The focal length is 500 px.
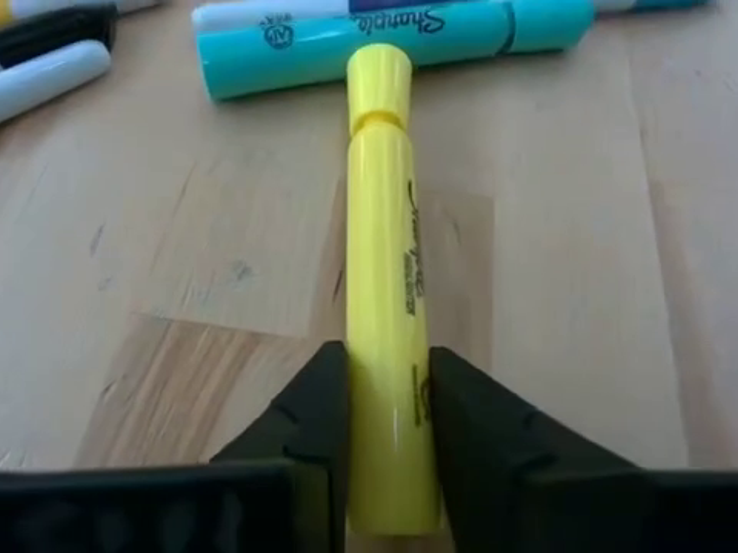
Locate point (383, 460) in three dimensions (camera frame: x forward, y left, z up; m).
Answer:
(0.089, -0.002, -0.033)

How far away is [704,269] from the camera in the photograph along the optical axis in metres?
0.130

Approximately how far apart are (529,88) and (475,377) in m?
0.106

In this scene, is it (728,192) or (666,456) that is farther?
(728,192)

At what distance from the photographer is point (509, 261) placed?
0.416 ft

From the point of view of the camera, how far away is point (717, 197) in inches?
5.55

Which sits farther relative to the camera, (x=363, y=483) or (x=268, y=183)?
(x=268, y=183)

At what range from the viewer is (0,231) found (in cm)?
12.2

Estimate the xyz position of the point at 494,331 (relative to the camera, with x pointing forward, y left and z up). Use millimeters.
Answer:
(118, -29, -13)

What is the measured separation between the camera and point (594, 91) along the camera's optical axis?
158mm

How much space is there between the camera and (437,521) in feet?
0.290

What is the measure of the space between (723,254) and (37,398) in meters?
0.169

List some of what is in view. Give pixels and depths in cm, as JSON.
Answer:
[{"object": "teal marker", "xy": [389, 31], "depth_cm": 14.1}, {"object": "yellow highlighter", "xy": [388, 263], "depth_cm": 10.6}]

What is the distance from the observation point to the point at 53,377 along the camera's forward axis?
0.347 ft

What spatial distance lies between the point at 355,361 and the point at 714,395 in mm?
82

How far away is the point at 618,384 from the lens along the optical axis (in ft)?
0.373

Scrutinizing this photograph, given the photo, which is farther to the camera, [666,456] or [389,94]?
[389,94]
